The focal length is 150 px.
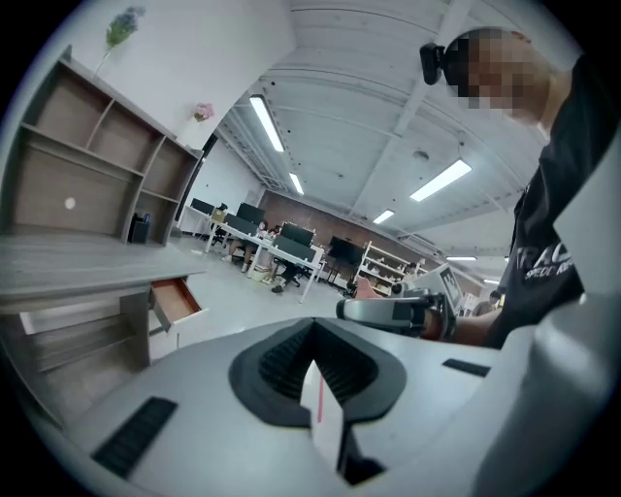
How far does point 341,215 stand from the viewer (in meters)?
4.32

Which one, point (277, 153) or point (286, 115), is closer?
point (286, 115)

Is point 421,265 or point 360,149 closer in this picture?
point 360,149

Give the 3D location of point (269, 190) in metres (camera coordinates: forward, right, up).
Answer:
(4.602, -1.446, 1.861)

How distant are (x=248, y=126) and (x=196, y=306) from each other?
3.13 meters

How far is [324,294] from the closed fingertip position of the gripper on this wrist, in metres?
3.43

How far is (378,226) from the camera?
420.0 cm

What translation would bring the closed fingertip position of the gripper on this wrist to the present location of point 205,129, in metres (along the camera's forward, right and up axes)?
(0.524, -0.667, 0.772)

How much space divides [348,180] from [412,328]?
328.4 centimetres

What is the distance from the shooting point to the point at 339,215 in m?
4.32

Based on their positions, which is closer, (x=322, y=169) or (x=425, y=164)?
(x=425, y=164)

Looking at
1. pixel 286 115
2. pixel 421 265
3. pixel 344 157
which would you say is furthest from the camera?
pixel 421 265

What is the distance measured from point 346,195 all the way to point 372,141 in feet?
6.87

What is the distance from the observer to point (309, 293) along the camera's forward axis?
3024 mm

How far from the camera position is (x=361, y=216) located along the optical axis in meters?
4.31

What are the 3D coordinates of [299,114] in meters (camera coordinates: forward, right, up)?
(1.637, -0.189, 1.856)

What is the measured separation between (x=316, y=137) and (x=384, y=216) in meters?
2.15

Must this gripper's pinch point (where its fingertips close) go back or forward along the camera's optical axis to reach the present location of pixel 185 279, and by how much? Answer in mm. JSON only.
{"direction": "forward", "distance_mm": 442}

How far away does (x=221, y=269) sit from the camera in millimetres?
2282

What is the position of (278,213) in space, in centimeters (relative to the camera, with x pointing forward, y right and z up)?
(450.0, -106.7, 106.2)

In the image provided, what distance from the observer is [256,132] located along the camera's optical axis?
2.35m

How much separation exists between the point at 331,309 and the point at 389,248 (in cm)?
272.2

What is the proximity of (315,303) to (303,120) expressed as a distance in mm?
3047

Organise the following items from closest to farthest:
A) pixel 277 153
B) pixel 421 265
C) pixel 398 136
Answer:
pixel 398 136 < pixel 277 153 < pixel 421 265

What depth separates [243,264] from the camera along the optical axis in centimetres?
298.5

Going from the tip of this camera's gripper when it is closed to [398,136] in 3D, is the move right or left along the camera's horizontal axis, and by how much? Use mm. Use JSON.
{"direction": "right", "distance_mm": 936}

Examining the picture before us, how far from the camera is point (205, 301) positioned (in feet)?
4.43
